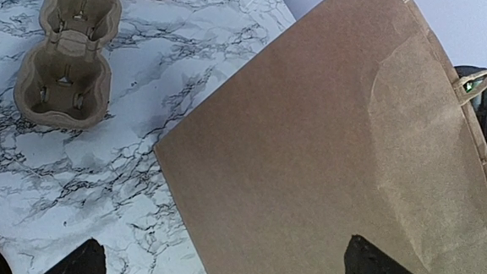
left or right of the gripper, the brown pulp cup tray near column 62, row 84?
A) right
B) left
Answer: B
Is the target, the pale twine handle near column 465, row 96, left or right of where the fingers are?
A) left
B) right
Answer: B
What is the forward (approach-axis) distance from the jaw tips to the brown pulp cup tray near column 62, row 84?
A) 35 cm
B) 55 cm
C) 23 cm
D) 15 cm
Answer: C
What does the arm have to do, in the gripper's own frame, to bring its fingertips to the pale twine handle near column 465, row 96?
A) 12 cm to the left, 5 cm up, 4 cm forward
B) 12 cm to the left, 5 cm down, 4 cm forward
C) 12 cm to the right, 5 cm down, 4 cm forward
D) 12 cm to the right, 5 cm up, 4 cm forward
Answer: D
